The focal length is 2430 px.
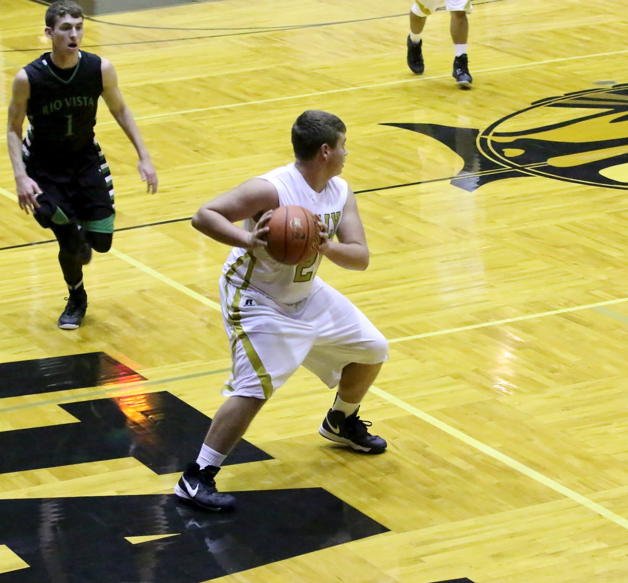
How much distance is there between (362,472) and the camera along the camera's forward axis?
9586 millimetres

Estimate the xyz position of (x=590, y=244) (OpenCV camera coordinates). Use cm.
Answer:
(164, -28, 1438)

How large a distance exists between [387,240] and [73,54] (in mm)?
3444

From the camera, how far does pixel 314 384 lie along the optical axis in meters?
11.2

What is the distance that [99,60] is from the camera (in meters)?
12.1

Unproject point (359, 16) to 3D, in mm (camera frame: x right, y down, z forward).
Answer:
(495, -3025, 26767)

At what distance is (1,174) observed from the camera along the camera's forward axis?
17377 mm

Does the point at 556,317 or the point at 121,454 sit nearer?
the point at 121,454

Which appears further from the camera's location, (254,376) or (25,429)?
(25,429)

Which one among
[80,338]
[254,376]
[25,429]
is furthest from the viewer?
[80,338]

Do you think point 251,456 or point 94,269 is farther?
point 94,269

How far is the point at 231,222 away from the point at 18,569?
4.66ft

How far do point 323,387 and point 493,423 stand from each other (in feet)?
3.56

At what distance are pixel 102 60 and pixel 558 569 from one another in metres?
4.94

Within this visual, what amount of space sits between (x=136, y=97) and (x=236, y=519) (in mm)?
12449

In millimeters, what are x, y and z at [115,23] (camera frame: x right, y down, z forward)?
(-2190, -2957, 26846)

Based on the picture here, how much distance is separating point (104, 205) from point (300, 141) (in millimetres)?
3941

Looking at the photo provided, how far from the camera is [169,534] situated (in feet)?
28.0

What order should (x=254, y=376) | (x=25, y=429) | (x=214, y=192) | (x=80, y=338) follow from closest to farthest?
(x=254, y=376) → (x=25, y=429) → (x=80, y=338) → (x=214, y=192)

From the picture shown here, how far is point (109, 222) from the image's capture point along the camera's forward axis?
1245cm

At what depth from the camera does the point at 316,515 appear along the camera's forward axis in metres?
8.91

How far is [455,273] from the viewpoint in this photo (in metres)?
13.7

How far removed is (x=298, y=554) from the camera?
329 inches
